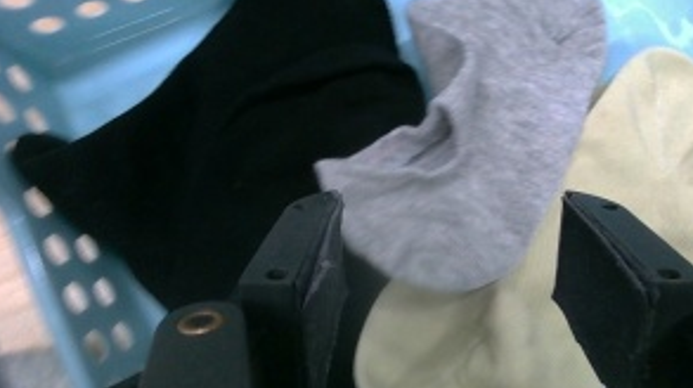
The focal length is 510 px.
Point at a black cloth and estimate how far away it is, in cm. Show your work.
Pixel: (292, 86)
Opposite edges: (94, 238), (389, 19)
Apparent size = √((389 − 94)² + (238 − 19)²) = 367 px
Real size ≈ 12.4 cm
Distance from the camera = focal length × real size / apparent size = 510 × 12.4 / 367 = 17.2 cm
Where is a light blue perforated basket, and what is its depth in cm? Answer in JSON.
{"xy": [57, 5], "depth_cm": 16.0}
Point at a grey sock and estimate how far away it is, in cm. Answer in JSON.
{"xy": [448, 188], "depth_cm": 17.4}
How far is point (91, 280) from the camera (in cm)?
15.5
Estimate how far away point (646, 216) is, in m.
0.19
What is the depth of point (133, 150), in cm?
15.8
